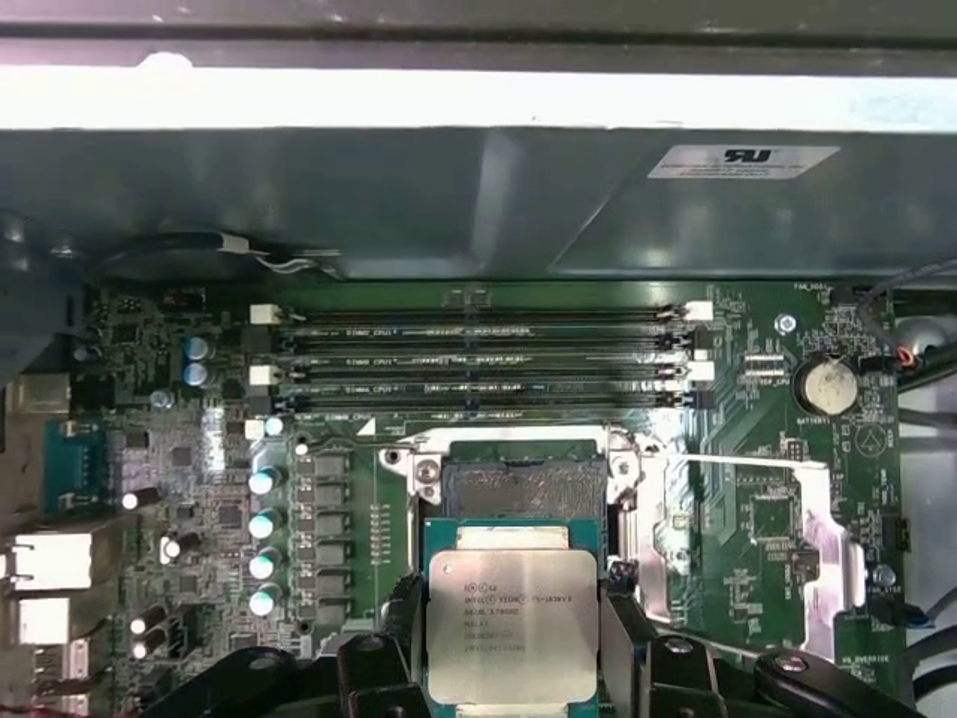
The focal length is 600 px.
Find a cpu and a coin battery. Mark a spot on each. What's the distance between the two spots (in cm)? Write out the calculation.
Cpu: at (513, 626), depth: about 14.9 cm
Coin battery: at (824, 386), depth: about 21.5 cm
Gap in the image plane: about 13.2 cm
Depth gap = 21.5 - 14.9 = 6.6 cm
Total distance = sqrt(gap in the image plane^2 + depth gap^2) = sqrt(13.2^2 + 6.6^2) = 14.8 cm
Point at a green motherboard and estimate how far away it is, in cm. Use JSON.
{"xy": [749, 516], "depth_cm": 21.9}
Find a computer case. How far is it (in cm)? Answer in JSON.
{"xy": [449, 195], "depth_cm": 13.1}
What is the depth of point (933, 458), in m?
0.238
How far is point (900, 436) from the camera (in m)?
0.238
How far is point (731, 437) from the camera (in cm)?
21.9
